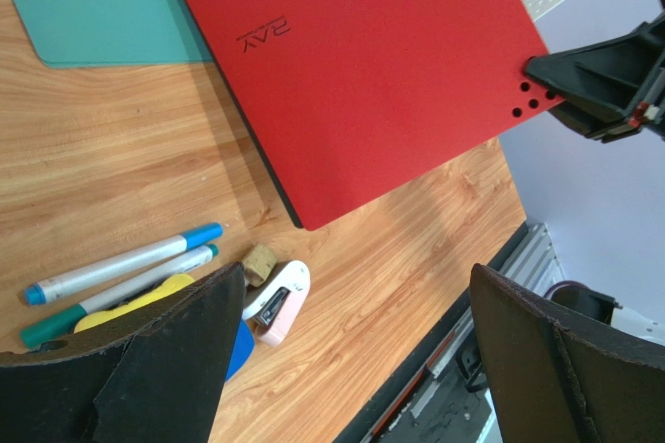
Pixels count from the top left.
If I'm looking into the lens and want the teal folder located at 88,32 moved next to the red folder located at 378,83, do I move it to my left or right?
=> left
To centre the teal folder located at 88,32, which direction would be productive to pan, left or right?
=> left
